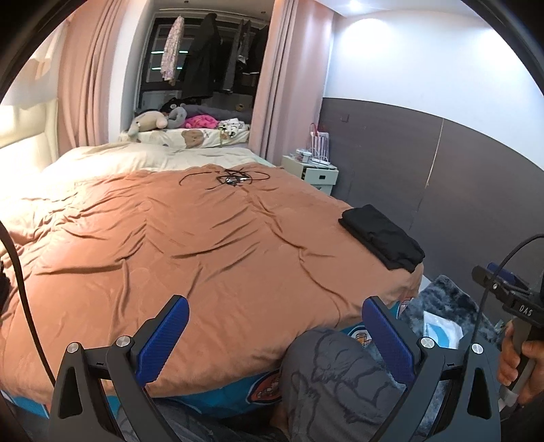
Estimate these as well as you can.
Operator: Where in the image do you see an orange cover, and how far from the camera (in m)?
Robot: [190, 245], 0.50 metres
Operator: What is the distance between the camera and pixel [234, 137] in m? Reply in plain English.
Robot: Close to 1.70 metres.
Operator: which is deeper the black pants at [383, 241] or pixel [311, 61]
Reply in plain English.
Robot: Pixel [311, 61] is further away.
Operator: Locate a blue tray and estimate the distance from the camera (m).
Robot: I can't spot any blue tray.
